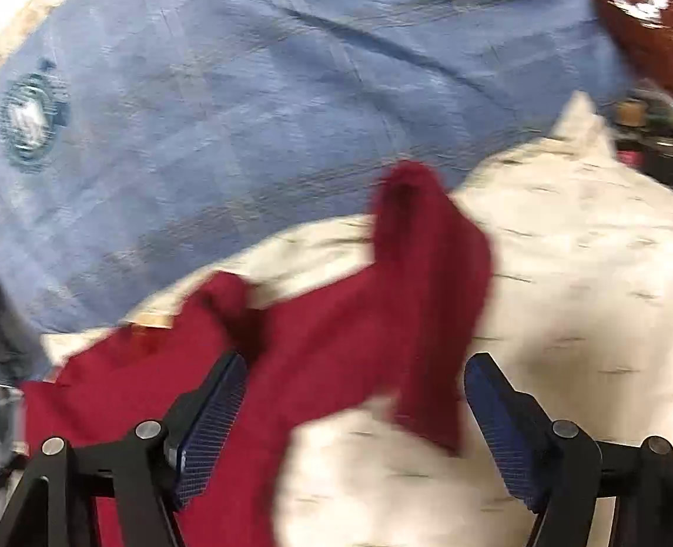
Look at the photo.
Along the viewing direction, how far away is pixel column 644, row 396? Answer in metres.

0.124

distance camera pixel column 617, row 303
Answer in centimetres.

16.1

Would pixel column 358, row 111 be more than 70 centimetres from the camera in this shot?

no

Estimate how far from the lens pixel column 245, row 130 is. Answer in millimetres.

311

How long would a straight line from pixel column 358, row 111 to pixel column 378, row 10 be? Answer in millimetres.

93

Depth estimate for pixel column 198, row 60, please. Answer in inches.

11.1

